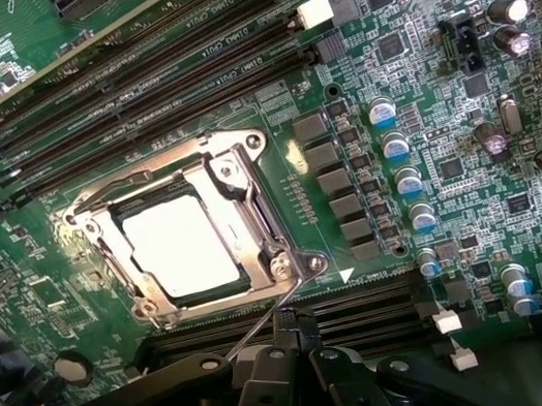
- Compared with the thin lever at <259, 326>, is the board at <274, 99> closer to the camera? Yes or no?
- yes
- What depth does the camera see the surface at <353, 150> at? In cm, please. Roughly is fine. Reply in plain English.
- From the lens, the surface at <353, 150> is about 14 cm away.
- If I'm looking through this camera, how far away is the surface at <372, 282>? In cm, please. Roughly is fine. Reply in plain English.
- The surface at <372, 282> appears at a camera distance of 17 cm.
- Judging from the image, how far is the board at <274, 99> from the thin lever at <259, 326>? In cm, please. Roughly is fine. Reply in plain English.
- distance from the board at <274, 99> to the thin lever at <259, 326> is roughly 10 cm
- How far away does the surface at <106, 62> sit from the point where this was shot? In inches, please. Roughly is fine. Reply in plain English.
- From the viewpoint of this photo, the surface at <106, 62> is 5 in away.
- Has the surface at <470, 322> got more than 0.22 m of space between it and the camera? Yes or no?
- no
